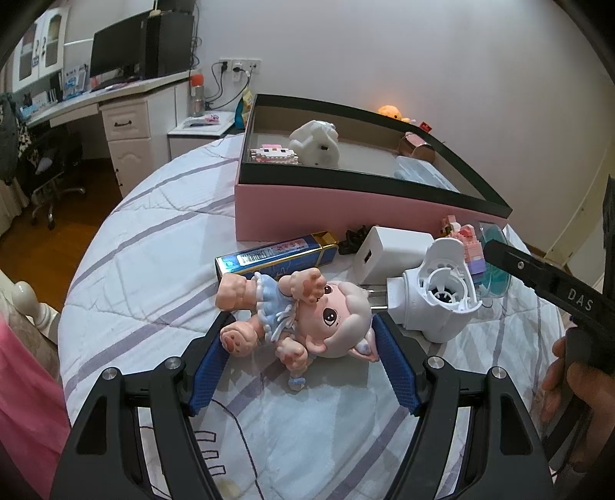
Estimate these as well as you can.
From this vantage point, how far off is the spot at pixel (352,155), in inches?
11.6 in
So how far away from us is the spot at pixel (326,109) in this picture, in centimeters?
30.2 cm
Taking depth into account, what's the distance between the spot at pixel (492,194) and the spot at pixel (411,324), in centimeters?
21.5 cm
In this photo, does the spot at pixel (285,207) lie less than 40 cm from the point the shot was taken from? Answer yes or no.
yes
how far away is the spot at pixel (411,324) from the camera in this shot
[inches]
4.9 in
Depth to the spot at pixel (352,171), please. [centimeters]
13.8 cm
